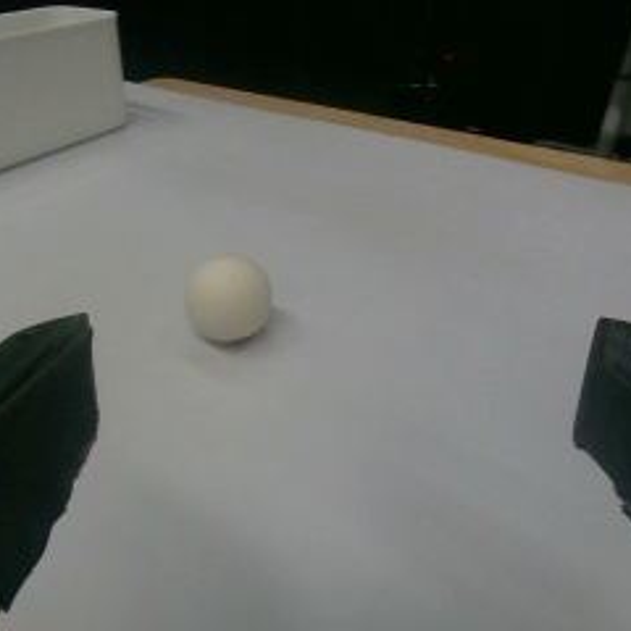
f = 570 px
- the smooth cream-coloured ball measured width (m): 0.037
